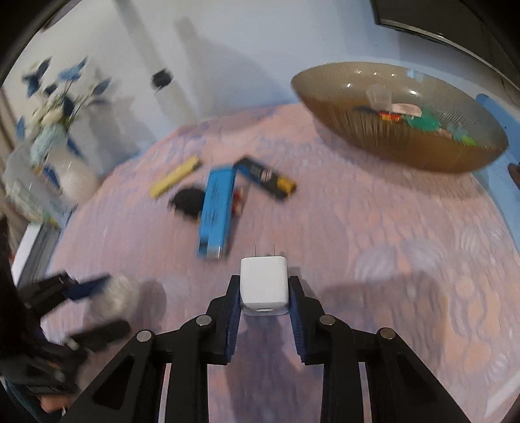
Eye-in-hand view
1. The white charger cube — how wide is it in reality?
approx. 1.0 inches
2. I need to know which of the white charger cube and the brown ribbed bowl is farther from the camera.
the brown ribbed bowl
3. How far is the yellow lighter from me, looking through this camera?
approx. 9.3 inches
